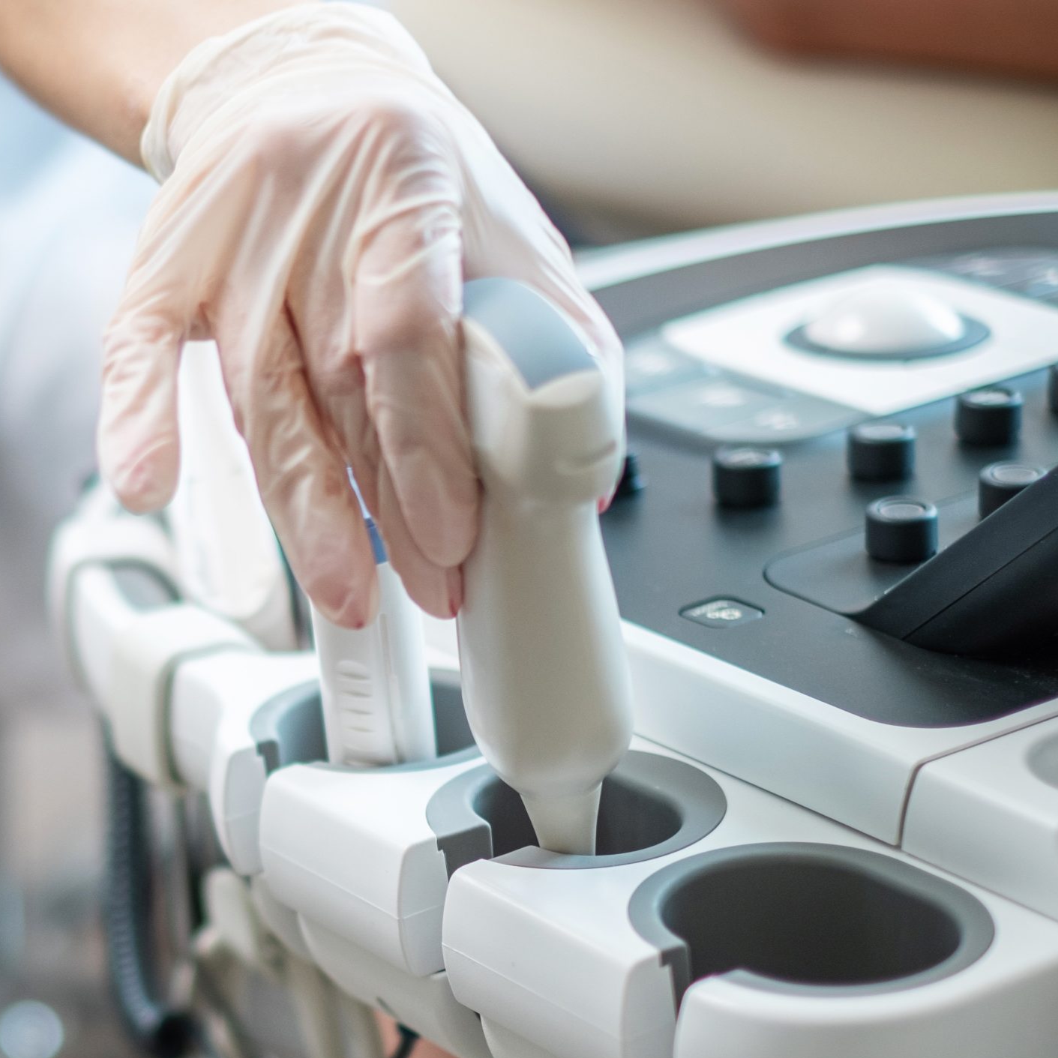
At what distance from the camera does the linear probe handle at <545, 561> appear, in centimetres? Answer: about 62.4cm
